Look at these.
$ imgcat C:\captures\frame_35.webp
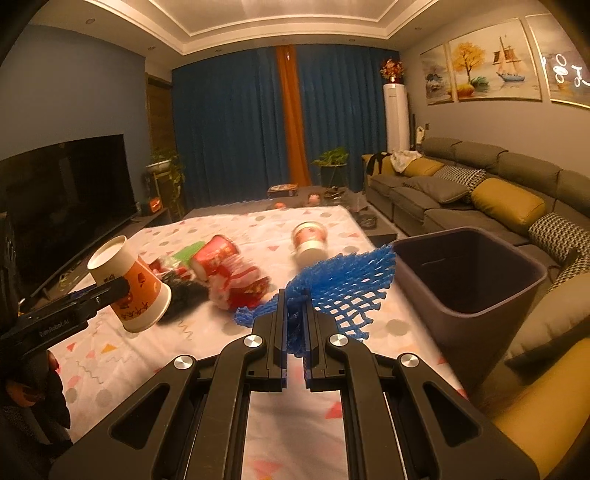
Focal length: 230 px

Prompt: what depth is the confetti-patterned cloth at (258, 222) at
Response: 0.65 m

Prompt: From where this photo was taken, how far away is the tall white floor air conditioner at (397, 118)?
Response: 2.61 m

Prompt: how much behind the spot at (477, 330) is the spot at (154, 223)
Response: 1.78 m

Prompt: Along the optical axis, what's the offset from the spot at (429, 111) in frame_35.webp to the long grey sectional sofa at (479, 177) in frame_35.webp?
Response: -0.92 m

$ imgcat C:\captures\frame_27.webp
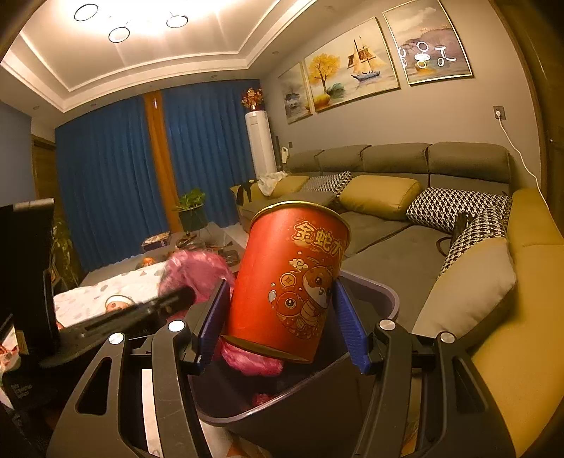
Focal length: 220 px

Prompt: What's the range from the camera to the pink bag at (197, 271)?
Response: 0.18 m

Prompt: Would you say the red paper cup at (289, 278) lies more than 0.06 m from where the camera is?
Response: Yes

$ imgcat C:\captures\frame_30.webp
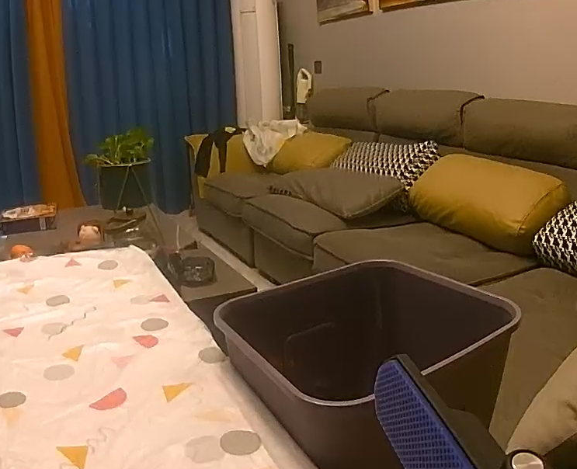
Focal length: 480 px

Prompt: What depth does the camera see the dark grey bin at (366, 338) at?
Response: 0.56 m

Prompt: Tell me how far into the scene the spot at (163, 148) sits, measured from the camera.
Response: 3.37 m

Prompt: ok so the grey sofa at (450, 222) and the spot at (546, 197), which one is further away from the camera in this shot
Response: The grey sofa at (450, 222)

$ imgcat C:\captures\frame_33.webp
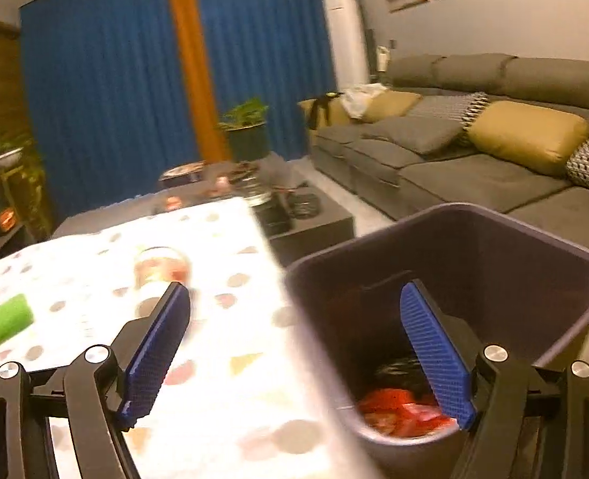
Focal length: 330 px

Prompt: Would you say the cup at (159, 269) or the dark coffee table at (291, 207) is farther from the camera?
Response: The dark coffee table

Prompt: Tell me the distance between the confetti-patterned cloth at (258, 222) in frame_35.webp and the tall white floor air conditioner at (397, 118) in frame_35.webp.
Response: 3.00 m

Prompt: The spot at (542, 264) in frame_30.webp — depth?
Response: 1.41 m

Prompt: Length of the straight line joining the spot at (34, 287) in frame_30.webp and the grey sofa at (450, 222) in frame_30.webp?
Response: 1.51 m

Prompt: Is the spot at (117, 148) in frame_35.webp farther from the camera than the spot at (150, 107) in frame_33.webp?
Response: No

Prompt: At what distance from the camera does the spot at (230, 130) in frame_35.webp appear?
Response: 2.92 m

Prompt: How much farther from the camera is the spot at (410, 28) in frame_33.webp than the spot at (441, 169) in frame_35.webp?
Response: 0.41 m

